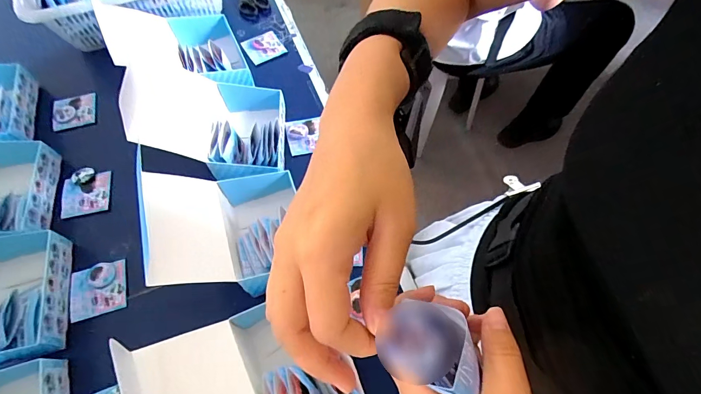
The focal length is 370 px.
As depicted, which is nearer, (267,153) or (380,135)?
(380,135)

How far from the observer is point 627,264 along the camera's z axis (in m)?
0.279

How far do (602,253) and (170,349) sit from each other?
0.393 m

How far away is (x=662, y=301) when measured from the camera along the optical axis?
26.4 cm

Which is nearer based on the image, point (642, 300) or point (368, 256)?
point (368, 256)

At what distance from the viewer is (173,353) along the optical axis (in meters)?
0.359

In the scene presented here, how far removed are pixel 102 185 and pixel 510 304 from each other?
1.921 feet

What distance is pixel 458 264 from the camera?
15.28 inches

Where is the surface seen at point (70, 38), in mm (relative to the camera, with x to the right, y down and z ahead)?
(-512, -290, 672)

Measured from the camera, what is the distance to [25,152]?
1.855 ft

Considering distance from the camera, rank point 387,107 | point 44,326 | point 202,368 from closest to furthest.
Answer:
1. point 387,107
2. point 202,368
3. point 44,326

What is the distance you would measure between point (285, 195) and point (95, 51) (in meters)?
0.483

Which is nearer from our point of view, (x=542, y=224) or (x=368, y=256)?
(x=368, y=256)

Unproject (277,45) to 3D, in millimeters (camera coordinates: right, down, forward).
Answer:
(-140, -292, 707)

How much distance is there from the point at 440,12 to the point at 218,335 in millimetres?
369

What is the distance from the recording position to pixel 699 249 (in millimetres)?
257

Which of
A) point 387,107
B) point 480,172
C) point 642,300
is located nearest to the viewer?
point 387,107

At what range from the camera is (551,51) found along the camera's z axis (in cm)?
102.3

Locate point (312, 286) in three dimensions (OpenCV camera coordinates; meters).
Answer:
(-0.016, 0.037, 0.155)

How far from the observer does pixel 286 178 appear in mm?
540

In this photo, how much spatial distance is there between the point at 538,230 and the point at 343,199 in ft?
0.718

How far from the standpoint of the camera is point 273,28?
73.2 cm

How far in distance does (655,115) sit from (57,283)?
2.112 ft
